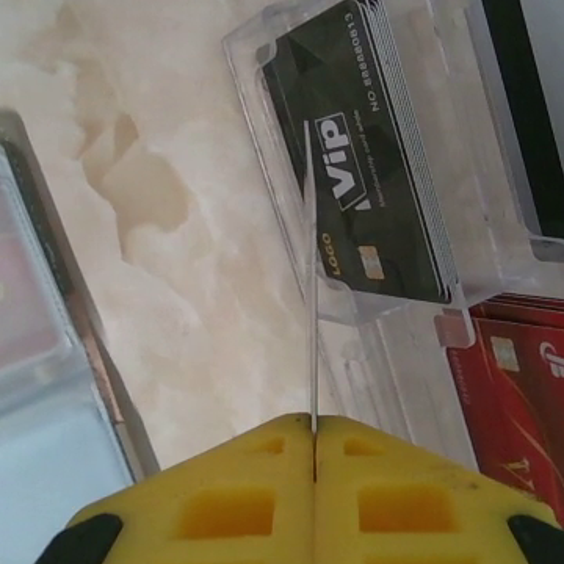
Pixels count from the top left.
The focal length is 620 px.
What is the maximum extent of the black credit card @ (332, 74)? Around 8.6 cm.
